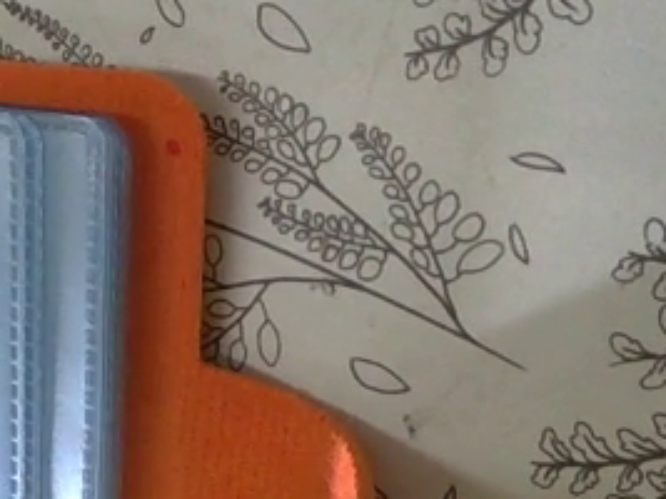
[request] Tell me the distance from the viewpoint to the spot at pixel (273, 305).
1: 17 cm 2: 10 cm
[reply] 2
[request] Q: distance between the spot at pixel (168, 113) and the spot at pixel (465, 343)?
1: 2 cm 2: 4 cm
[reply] 2
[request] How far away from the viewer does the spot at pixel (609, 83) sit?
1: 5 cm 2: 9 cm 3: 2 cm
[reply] 2
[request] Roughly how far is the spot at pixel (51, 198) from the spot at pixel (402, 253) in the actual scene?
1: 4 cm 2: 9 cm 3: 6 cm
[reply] 1
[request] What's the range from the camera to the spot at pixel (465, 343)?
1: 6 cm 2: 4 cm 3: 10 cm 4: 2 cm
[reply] 3
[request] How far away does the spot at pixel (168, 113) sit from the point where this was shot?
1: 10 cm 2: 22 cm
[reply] 1
